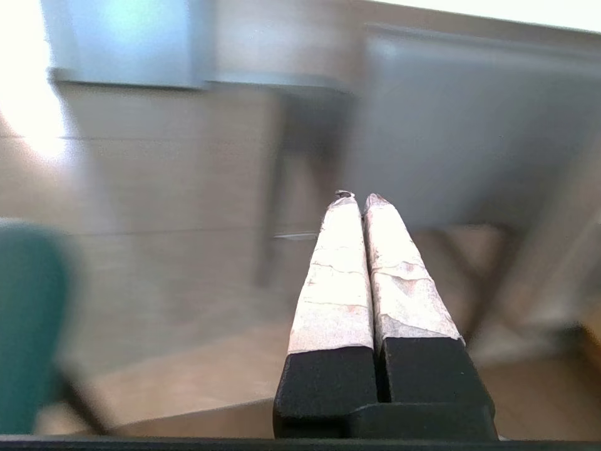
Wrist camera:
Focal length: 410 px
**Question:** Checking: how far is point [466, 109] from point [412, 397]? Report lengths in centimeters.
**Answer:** 48.2 cm.

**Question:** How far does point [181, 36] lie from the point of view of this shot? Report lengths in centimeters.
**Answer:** 200.1 cm.

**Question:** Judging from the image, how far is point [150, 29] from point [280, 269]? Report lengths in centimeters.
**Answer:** 141.4 cm.

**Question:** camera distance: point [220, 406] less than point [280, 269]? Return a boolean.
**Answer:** True

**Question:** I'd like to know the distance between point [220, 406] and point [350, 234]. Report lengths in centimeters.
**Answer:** 89.6 cm.

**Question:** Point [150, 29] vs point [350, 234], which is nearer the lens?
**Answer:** Point [350, 234].

